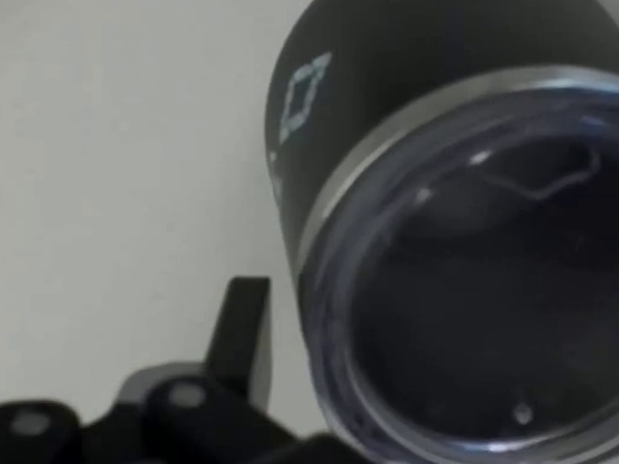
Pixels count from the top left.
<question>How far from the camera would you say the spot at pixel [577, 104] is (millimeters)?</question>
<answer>137</answer>
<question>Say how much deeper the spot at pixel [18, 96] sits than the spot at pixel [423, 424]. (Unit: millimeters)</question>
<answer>82</answer>
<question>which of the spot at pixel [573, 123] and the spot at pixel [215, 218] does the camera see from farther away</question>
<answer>spot at pixel [215, 218]</answer>
